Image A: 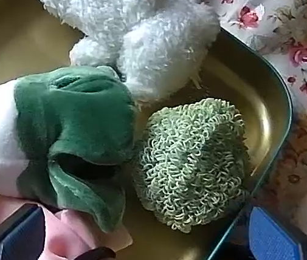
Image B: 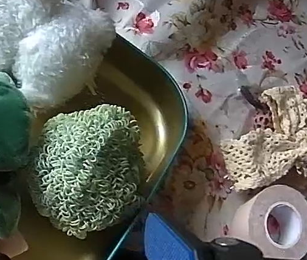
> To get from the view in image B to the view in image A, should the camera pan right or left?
Left
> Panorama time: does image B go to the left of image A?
No
